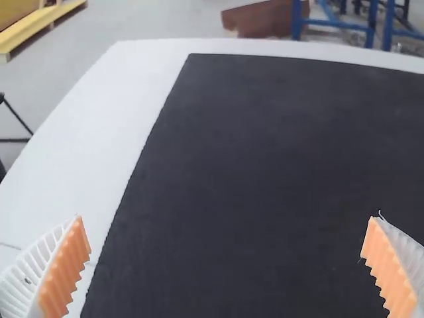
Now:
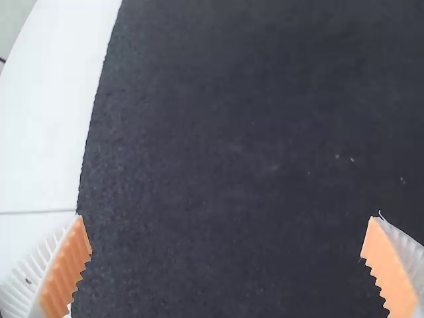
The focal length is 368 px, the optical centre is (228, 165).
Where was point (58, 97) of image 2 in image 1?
[94, 167]
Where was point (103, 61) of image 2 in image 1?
[142, 149]
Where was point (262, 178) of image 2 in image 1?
[271, 273]
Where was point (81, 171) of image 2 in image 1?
[107, 236]
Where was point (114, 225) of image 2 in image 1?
[130, 287]
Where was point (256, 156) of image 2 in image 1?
[268, 254]
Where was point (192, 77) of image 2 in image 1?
[221, 181]
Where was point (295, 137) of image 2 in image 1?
[304, 244]
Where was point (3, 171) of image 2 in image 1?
[27, 215]
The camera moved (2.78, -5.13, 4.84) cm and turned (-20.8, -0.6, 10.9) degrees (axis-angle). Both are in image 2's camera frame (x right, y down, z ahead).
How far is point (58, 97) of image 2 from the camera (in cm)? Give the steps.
Same point in image 1: (94, 167)
Lens distortion: too large to triangulate
Depth by eye ≈ 47.7 cm
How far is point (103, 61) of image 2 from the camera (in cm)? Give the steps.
Same point in image 1: (142, 149)
Lens distortion: too large to triangulate
Depth by eye ≈ 48.8 cm
